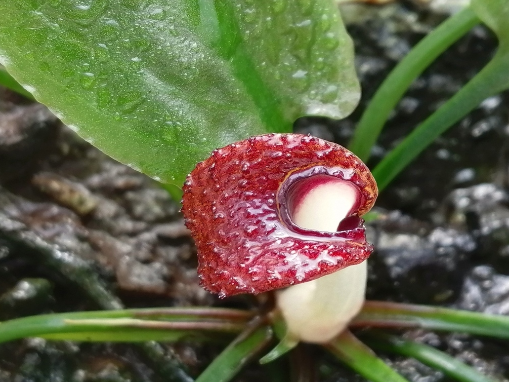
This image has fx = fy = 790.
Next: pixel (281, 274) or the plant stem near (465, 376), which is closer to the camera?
pixel (281, 274)
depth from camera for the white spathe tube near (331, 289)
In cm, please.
9.7
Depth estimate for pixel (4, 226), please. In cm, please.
10.6
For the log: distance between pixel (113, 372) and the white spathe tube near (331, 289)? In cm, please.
3.1
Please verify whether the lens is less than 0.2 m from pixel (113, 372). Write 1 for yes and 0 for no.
1
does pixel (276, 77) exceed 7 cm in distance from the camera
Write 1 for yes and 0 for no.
1
